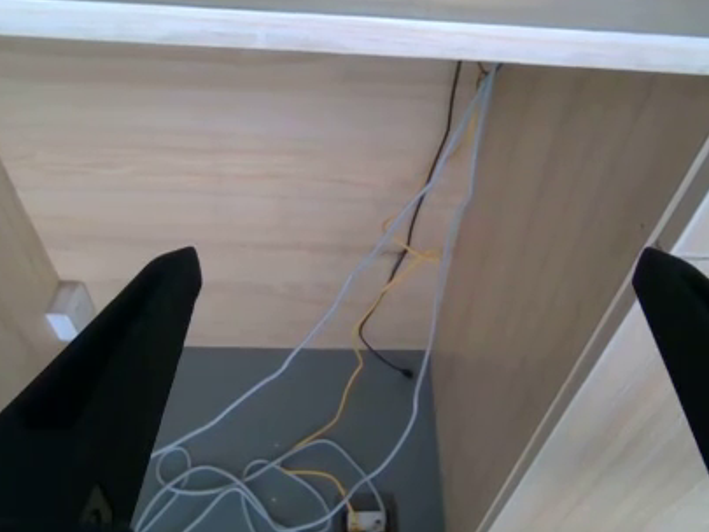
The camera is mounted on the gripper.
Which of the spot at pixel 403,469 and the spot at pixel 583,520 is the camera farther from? The spot at pixel 403,469
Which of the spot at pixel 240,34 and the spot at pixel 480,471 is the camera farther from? The spot at pixel 480,471
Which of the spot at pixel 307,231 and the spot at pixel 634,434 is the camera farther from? The spot at pixel 307,231
